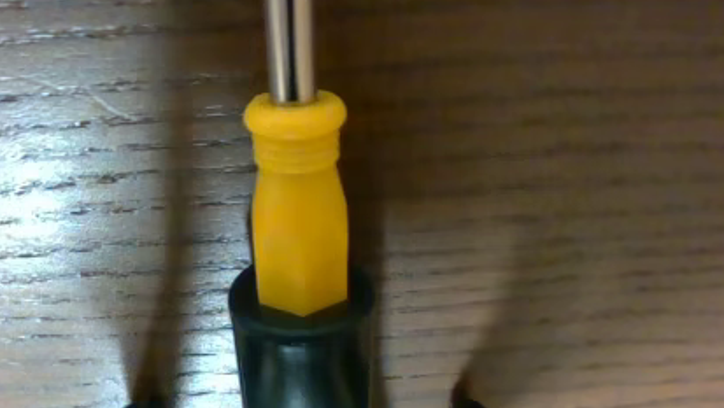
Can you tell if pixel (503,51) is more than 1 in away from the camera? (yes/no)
Yes.
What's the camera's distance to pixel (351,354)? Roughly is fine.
3 in.
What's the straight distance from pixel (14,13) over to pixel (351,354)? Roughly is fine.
2 in.
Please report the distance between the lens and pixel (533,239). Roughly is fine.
3 in.
